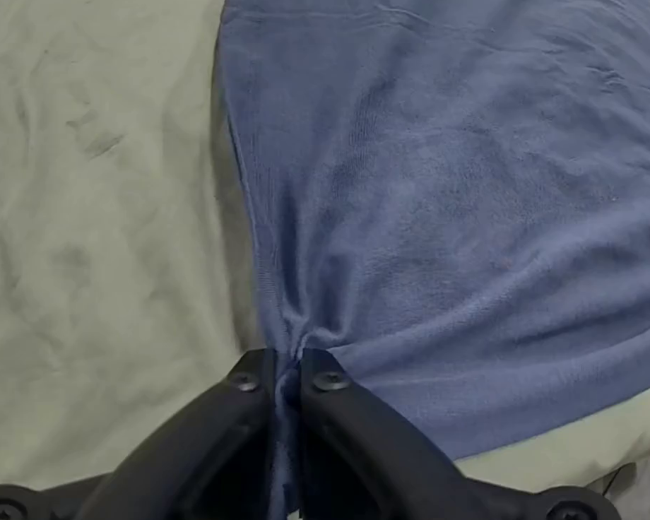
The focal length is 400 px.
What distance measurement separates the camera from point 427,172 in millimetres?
178

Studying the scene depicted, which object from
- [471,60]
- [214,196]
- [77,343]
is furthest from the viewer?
[471,60]

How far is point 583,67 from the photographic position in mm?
209

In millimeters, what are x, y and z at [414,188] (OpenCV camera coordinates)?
(40, -31, 175)

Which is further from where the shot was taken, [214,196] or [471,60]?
[471,60]

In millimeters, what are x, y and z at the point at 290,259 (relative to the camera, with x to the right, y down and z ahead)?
(-13, 0, 158)

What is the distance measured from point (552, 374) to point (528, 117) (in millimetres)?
131

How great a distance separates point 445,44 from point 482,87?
3.5 cm

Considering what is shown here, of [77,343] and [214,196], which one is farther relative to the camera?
[214,196]

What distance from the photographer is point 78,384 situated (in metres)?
0.129

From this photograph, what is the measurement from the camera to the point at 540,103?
0.633 ft

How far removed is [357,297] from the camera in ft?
0.519

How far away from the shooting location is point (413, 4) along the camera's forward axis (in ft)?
0.667

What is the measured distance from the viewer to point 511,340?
0.171 m

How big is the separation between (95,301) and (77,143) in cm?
7.1

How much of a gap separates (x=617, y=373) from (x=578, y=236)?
0.257 feet

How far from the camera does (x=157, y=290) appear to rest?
0.462ft

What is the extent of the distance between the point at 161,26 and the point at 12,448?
0.703 ft

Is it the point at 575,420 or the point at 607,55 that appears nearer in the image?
the point at 575,420

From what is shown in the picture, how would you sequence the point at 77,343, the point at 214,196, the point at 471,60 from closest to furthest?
the point at 77,343
the point at 214,196
the point at 471,60

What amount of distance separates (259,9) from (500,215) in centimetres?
16.6

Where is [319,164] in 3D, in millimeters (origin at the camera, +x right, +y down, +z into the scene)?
(-2, -40, 168)

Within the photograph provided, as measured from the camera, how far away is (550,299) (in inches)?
6.85
